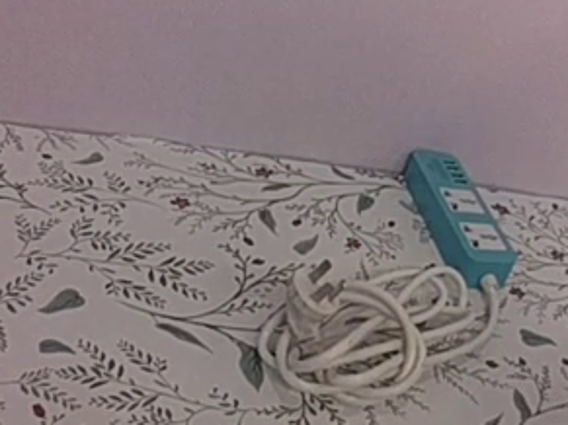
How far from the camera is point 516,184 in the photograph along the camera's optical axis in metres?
0.669

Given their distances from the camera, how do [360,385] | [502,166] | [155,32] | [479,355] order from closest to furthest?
[360,385]
[479,355]
[155,32]
[502,166]

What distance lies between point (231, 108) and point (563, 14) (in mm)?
314

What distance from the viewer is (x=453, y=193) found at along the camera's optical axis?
57.7cm

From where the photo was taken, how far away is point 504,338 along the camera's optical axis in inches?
19.03

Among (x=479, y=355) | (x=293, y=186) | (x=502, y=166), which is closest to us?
(x=479, y=355)

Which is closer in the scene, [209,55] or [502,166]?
[209,55]

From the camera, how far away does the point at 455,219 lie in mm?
546

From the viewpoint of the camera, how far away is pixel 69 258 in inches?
17.85

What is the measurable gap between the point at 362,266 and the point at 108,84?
26.7cm

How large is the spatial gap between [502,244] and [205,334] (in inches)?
10.21

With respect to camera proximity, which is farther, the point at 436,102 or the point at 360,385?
the point at 436,102

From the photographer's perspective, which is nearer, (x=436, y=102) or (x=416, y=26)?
(x=416, y=26)

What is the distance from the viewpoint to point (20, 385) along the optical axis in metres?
0.362

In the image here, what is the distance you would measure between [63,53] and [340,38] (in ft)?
0.779

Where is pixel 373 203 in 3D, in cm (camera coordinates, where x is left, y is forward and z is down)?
(-8.1, 59.4, -0.8)

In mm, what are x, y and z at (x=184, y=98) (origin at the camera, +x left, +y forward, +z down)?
(88, 576, -99)

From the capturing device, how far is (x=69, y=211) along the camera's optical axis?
0.493 meters

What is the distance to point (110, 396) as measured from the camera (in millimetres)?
371

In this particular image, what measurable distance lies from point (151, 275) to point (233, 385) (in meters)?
0.106

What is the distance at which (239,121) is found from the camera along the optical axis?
59.7 centimetres

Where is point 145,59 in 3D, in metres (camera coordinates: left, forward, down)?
(0.119, 0.550, -0.129)

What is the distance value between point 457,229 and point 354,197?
103 millimetres
